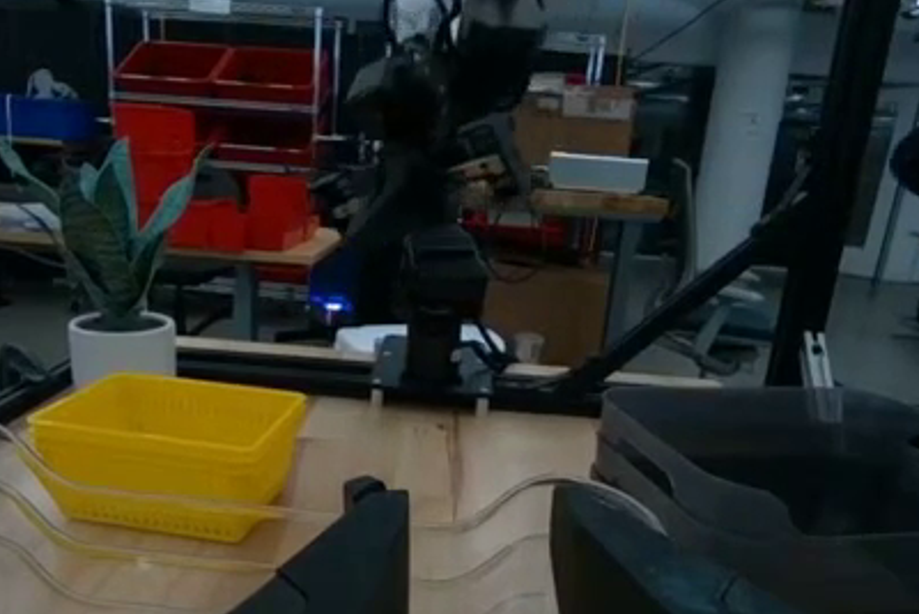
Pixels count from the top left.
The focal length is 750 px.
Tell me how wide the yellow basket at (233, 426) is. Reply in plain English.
The breadth of the yellow basket at (233, 426) is about 16.5cm.
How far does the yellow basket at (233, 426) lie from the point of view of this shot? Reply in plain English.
The distance from the camera to the yellow basket at (233, 426) is 57.1cm.
